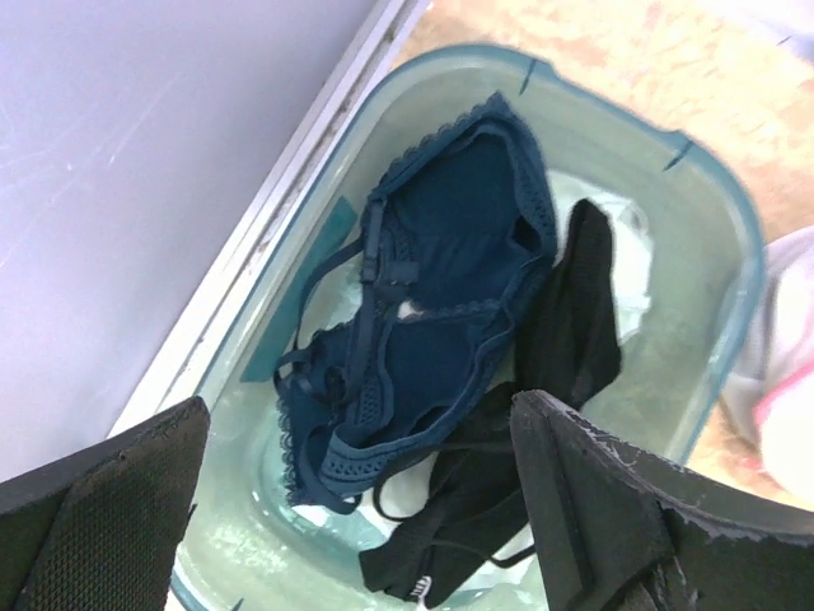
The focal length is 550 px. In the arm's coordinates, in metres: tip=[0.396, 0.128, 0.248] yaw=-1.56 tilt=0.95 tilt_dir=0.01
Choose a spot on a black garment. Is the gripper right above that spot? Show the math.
Black garment: at (569, 344)
Spot straight below the gripper: (383, 389)
Error right in the image ≈ 0.092 m
Error up in the image ≈ 0.023 m
Image right, in the arm's axes = (cos(yaw), sin(yaw)) = (cos(-1.56), sin(-1.56)) = (0.011, -1.000)
Image up, in the arm's axes = (-sin(yaw), cos(yaw)) = (1.000, 0.011)
Move = error right × image right + error up × image up = 0.092 × (0.011, -1.000) + 0.023 × (1.000, 0.011) = (0.024, -0.092) m
New position = tip + move = (0.396, 0.128) + (0.024, -0.092) = (0.420, 0.036) m
Length of the move = √(0.024² + (-0.092)²) = 0.095 m
Lined up (within 0.02 m)? 0.095 ≥ 0.02, so no
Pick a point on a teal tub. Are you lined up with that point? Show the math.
Teal tub: at (728, 229)
Spot straight below the gripper: (383, 389)
Error right in the image ≈ 0.198 m
Error up in the image ≈ 0.091 m
Image right, in the arm's axes = (cos(yaw), sin(yaw)) = (cos(-1.56), sin(-1.56)) = (0.011, -1.000)
Image up, in the arm's axes = (-sin(yaw), cos(yaw)) = (1.000, 0.011)
Move = error right × image right + error up × image up = 0.198 × (0.011, -1.000) + 0.091 × (1.000, 0.011) = (0.093, -0.197) m
New position = tip + move = (0.396, 0.128) + (0.093, -0.197) = (0.489, -0.069) m
Length of the move = √(0.093² + (-0.197)²) = 0.218 m
Lined up (within 0.02 m)? 0.218 ≥ 0.02, so no
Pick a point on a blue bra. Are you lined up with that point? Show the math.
Blue bra: at (422, 293)
Spot straight below the gripper: (383, 389)
Error right in the image ≈ 0.025 m
Error up in the image ≈ 0.061 m
Image right, in the arm's axes = (cos(yaw), sin(yaw)) = (cos(-1.56), sin(-1.56)) = (0.011, -1.000)
Image up, in the arm's axes = (-sin(yaw), cos(yaw)) = (1.000, 0.011)
Move = error right × image right + error up × image up = 0.025 × (0.011, -1.000) + 0.061 × (1.000, 0.011) = (0.061, -0.024) m
New position = tip + move = (0.396, 0.128) + (0.061, -0.024) = (0.457, 0.104) m
Length of the move = √(0.061² + (-0.024)²) = 0.066 m
Lined up (within 0.02 m)? 0.066 ≥ 0.02, so no
